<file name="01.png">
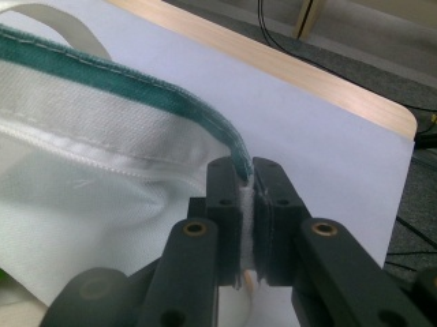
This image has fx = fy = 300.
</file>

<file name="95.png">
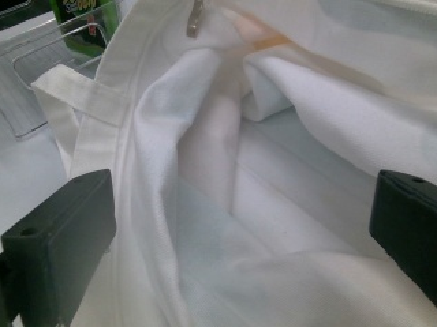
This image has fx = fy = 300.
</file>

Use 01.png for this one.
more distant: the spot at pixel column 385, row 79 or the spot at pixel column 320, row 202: The spot at pixel column 385, row 79.
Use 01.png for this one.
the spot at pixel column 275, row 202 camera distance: 3.1 in.
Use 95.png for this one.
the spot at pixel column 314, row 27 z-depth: 6.4 in.
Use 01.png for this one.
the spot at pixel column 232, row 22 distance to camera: 59.5 in.
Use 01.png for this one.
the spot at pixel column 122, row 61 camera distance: 12.1 in.
